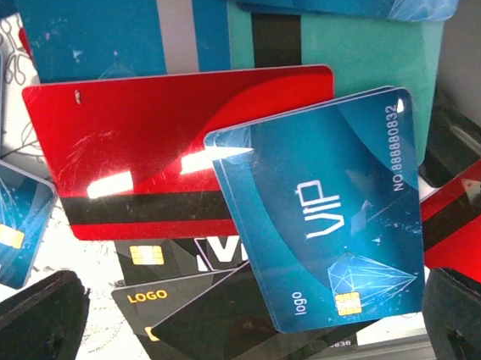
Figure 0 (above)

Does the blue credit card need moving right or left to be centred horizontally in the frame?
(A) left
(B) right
A
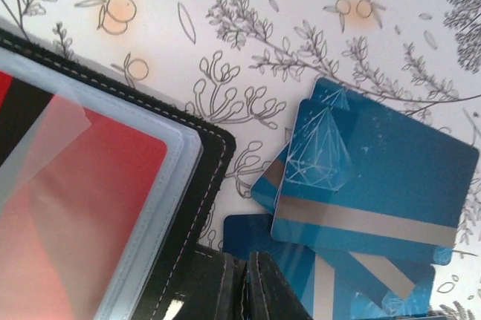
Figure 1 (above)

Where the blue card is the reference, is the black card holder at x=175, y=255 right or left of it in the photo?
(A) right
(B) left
B
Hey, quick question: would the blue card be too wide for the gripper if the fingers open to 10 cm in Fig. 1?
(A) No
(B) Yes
A
